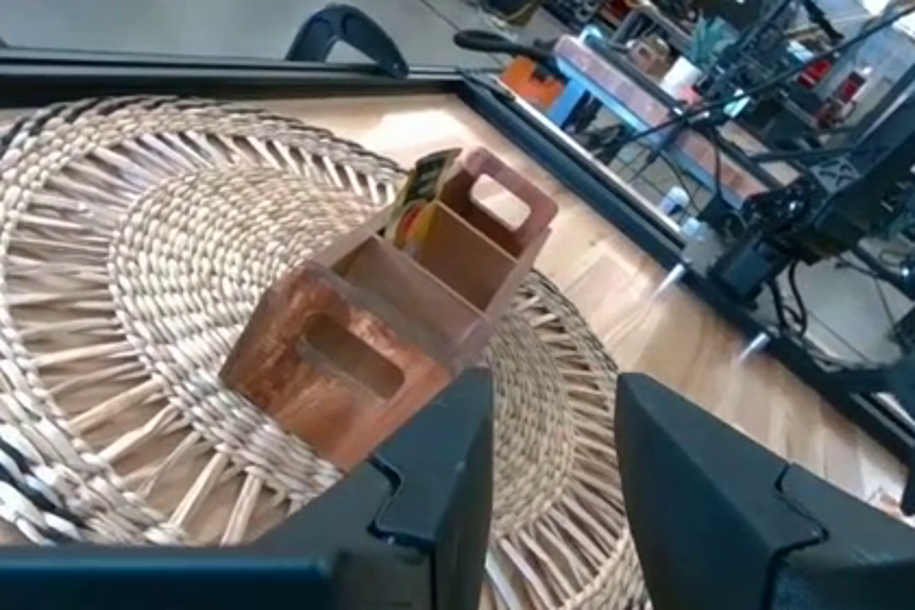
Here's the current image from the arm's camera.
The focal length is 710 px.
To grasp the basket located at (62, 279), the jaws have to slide left.
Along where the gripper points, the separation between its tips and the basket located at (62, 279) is one hundred sixty-two millimetres.
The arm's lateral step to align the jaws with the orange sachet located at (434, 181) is forty-nine millimetres to the left.
